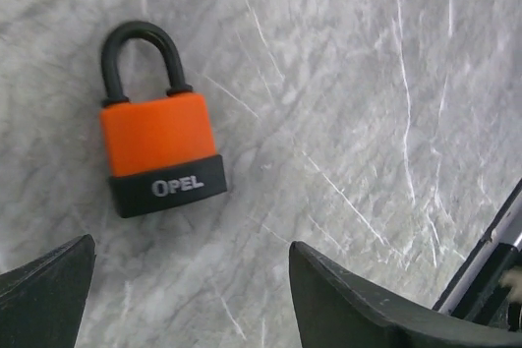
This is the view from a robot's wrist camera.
(1) how far is it the table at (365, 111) to the padlock at (158, 145)
Use a full sentence.
Solution: Going straight from the table to the padlock covers 13.0 cm.
(2) How far should the jaws open to grab the padlock? Use a full sentence.
Solution: From the image, the width of the padlock is estimated at 4.1 cm.
(3) How much does the padlock measure along its longest side? Use a full sentence.
Solution: The estimate for the length of the padlock is 7.2 cm.
(4) nearer the camera? the table or the padlock
Use a full sentence.
Solution: For the table versus the padlock, closer to the camera is the padlock.
